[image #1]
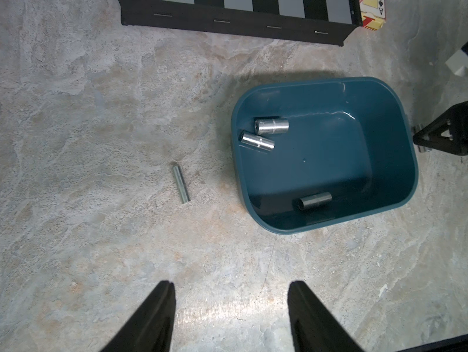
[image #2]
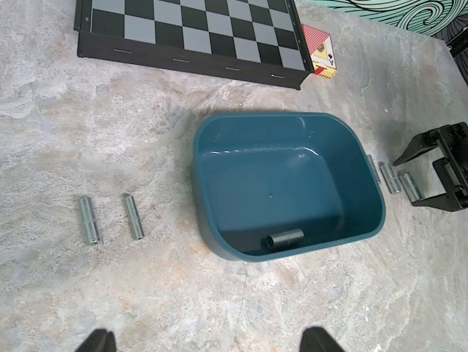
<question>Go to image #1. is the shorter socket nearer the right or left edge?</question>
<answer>right</answer>
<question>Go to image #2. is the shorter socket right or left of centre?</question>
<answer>left</answer>
